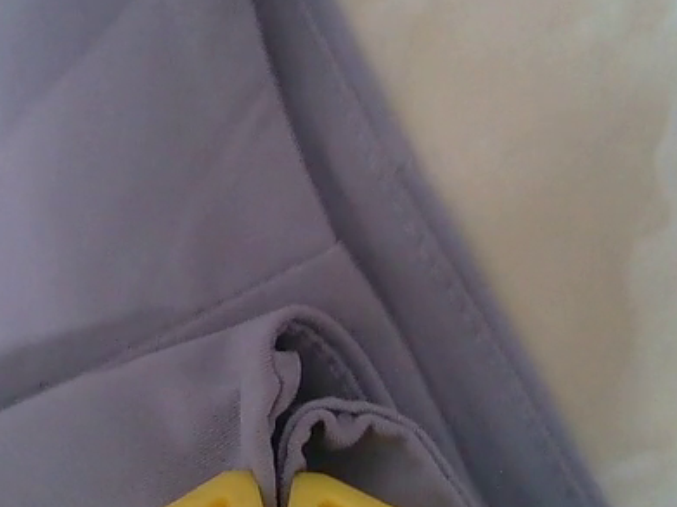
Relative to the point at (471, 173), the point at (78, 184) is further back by 2.3 cm.
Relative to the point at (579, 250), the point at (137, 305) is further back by 2.4 cm.
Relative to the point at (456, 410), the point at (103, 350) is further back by 2.1 cm.
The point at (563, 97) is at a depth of 10.1 cm.
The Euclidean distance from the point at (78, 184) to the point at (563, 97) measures 8.7 cm.
